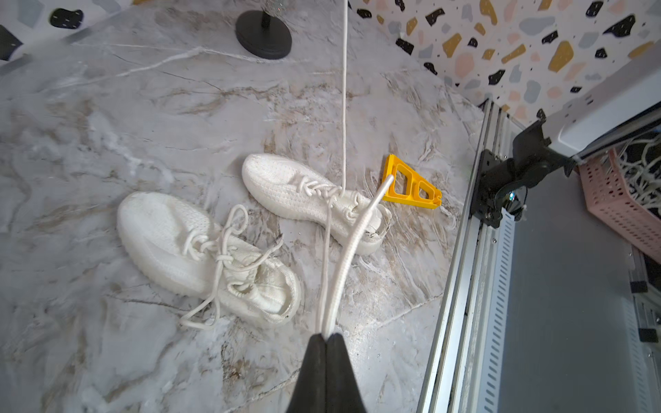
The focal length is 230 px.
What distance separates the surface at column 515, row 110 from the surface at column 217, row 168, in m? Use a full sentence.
The estimated distance from the surface at column 217, row 168 to the surface at column 515, row 110 is 0.809 meters.
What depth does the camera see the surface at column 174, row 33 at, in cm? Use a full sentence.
From where the picture was taken, the surface at column 174, row 33 is about 41.8 centimeters away.
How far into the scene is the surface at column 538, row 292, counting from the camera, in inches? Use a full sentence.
The depth of the surface at column 538, row 292 is 18.8 inches.
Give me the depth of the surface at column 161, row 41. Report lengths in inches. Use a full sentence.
From where the picture was taken, the surface at column 161, row 41 is about 15.9 inches away.
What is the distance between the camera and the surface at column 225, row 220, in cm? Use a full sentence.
Along the camera's viewing axis, the surface at column 225, row 220 is 33.3 centimeters out.
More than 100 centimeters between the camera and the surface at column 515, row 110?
Nope.
